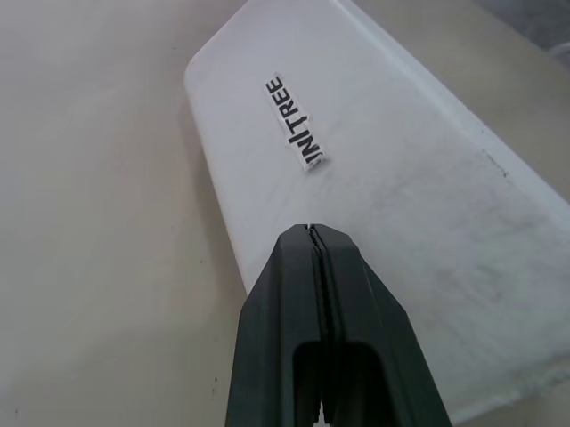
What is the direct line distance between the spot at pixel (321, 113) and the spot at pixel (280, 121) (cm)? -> ~1.8 centimeters.
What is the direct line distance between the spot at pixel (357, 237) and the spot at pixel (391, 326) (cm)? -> ~3.9 centimeters.
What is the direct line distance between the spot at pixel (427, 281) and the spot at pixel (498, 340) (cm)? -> ~1.9 centimeters.
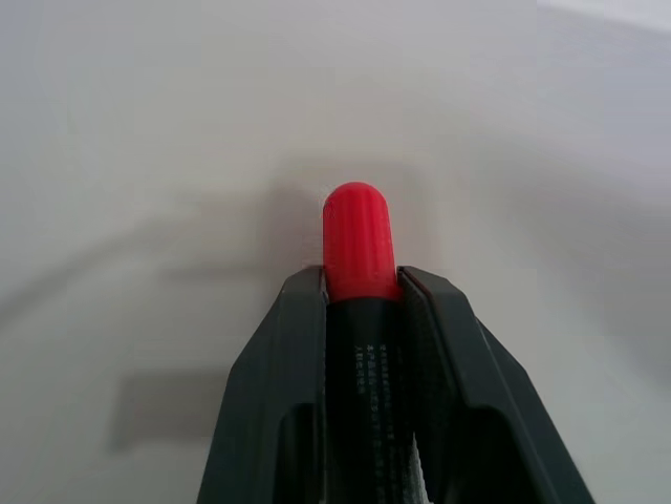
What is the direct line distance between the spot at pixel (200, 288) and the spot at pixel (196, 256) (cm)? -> ~0.9 centimeters.
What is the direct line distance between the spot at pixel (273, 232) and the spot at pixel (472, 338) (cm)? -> ~6.3 centimeters.
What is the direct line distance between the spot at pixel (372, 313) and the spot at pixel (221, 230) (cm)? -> ~5.0 centimeters.
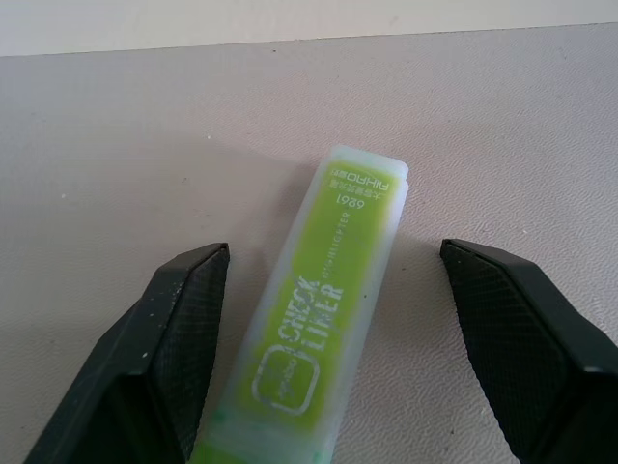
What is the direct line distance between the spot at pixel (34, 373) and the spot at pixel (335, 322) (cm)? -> ~7.2 centimeters.
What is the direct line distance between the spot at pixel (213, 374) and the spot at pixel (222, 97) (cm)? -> ~9.5 centimeters.
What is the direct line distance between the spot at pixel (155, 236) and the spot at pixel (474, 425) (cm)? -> ~9.3 centimeters.
